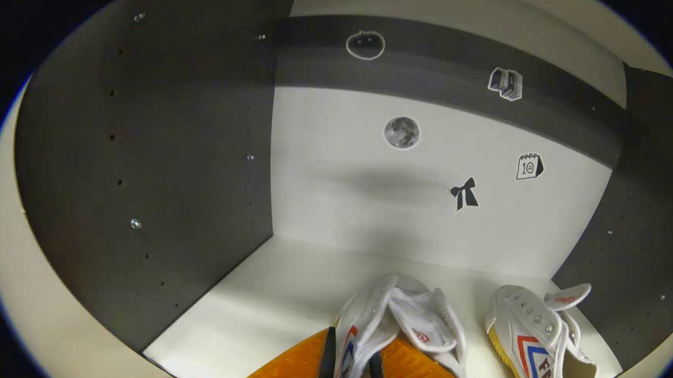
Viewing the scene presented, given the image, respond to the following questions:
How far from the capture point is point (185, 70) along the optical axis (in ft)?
0.46

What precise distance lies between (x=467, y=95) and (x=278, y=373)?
29.3 centimetres

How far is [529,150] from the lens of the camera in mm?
219

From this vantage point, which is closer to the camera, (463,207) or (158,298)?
(158,298)

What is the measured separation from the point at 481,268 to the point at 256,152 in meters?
0.37

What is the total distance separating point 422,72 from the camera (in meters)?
0.22

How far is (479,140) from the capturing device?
23.6cm

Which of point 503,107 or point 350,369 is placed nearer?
point 350,369

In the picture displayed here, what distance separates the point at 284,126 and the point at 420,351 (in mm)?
289

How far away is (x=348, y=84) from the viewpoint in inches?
9.78

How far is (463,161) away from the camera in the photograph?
254 mm

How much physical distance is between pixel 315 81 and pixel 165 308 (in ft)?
0.97

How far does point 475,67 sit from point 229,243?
0.34 m

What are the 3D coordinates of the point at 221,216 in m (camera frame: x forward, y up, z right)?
(0.240, -0.028, -0.122)

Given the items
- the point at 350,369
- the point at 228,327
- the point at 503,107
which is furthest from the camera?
the point at 503,107

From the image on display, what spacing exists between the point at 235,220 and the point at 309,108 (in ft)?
0.55

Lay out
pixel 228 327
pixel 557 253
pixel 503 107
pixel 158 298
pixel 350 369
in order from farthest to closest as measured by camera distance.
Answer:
pixel 557 253 > pixel 503 107 > pixel 228 327 > pixel 158 298 > pixel 350 369

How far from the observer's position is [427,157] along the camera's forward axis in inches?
10.42

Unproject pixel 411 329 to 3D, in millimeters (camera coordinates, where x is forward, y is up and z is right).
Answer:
(111, -87, 40)

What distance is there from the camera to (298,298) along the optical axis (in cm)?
23.6

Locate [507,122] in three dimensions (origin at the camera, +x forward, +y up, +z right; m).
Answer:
(0.215, 0.091, 0.181)

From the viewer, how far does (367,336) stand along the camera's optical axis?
10.3cm

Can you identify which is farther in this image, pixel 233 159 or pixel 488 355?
pixel 233 159
